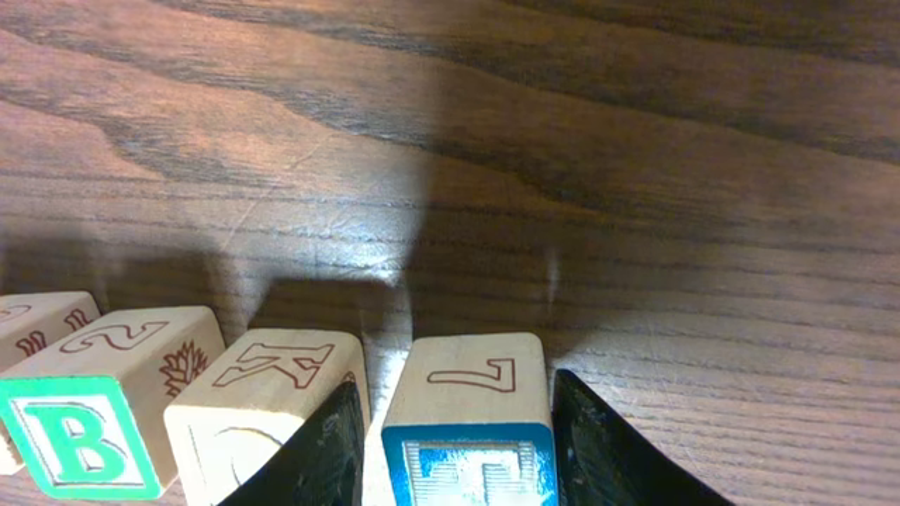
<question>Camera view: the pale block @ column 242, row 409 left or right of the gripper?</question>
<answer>Left.</answer>
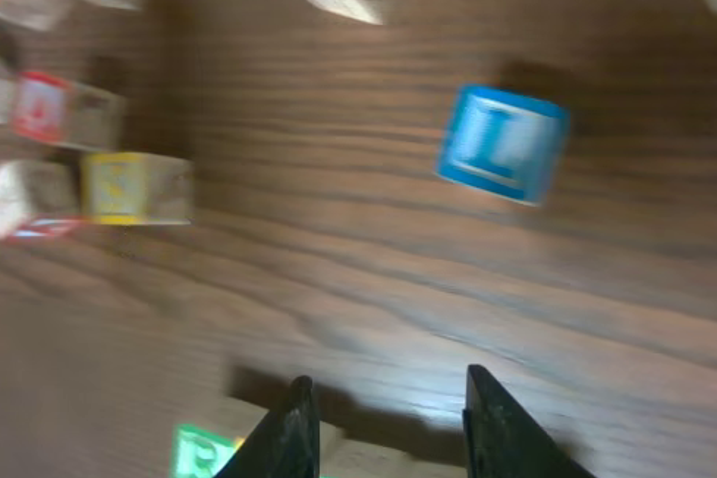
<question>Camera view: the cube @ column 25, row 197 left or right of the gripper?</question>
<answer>Left.</answer>
